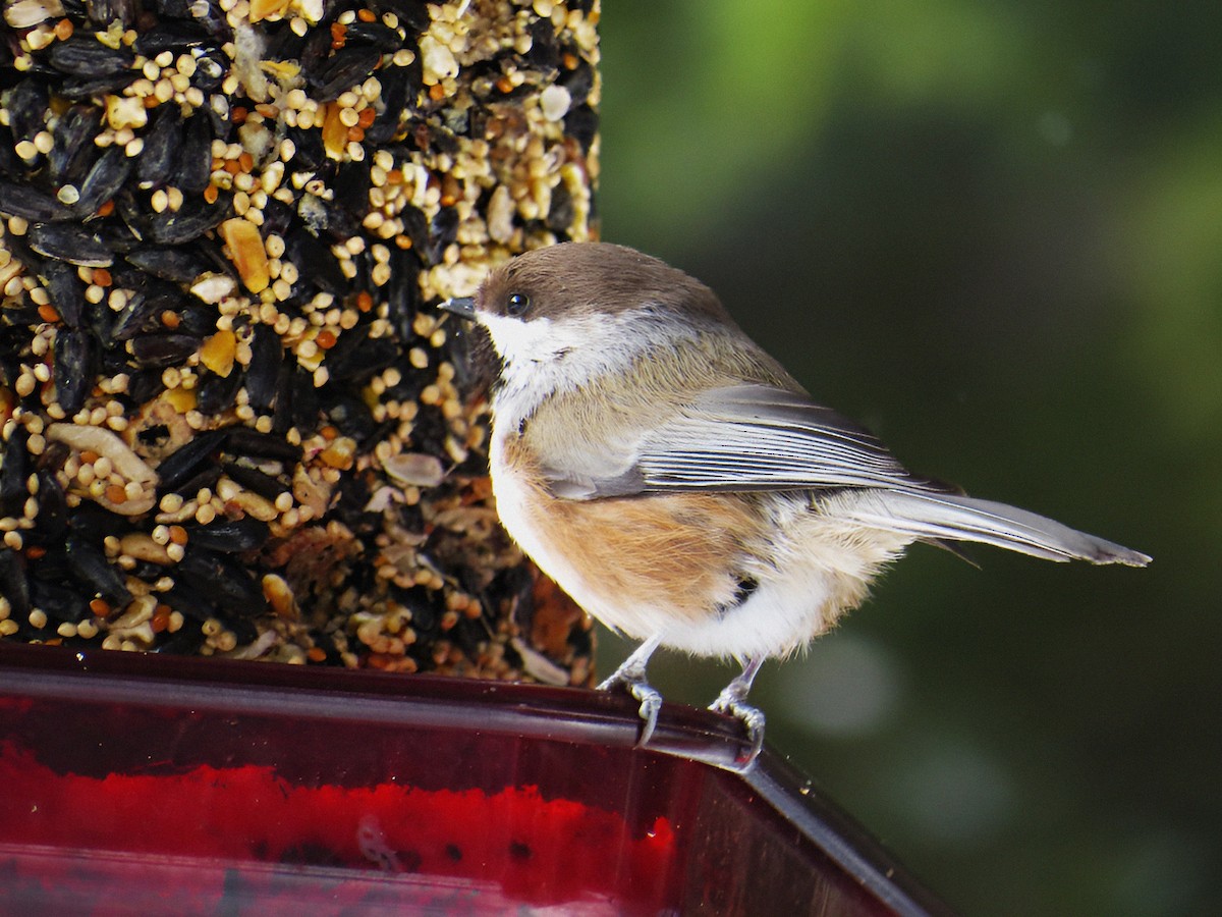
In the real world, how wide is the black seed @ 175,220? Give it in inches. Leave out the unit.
0.2
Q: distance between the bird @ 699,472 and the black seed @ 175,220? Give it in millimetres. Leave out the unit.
93
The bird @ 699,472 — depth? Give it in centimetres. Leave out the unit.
35.1
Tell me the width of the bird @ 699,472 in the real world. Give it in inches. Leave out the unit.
2.4
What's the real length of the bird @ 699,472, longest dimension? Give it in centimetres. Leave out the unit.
12.4
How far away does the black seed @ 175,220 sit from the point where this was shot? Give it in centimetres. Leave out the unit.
33.8
